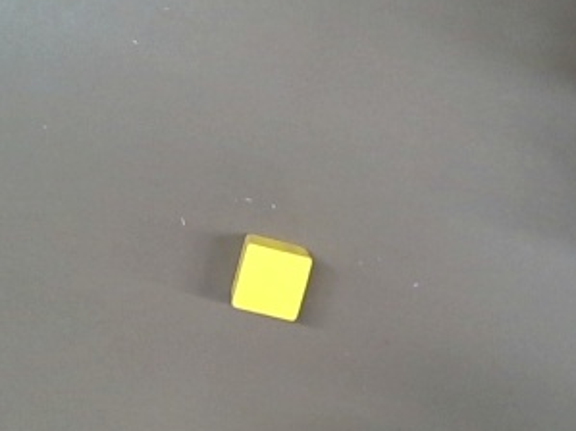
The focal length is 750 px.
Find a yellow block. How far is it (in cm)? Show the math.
Location: (274, 268)
Edge pixels: (262, 314), (281, 241)
Span in the image = √((281 - 262)² + (314 - 241)²) = 75 px
True span ≈ 5.5 cm
Depth = focal length × true span / span in the image = 750 × 5.5 / 75 = 55.0 cm
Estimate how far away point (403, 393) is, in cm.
61.6
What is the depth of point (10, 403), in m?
0.602
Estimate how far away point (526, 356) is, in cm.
61.6
